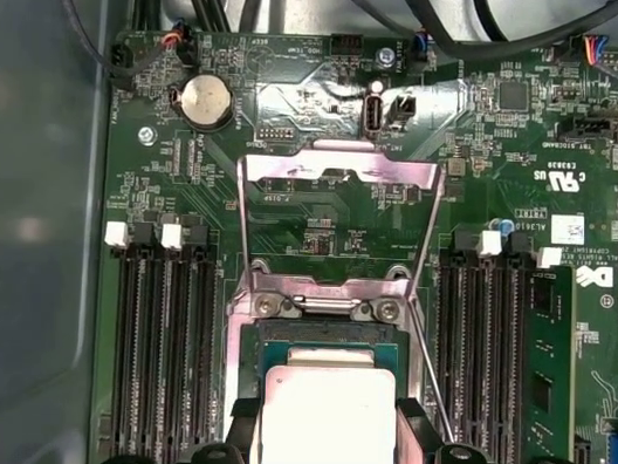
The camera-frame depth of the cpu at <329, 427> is 148 millimetres.
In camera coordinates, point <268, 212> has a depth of 183 millimetres.
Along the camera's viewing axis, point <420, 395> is 180 millimetres out.
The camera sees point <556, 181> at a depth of 185 millimetres.
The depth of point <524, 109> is 186 millimetres.
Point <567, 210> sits 185 millimetres from the camera.
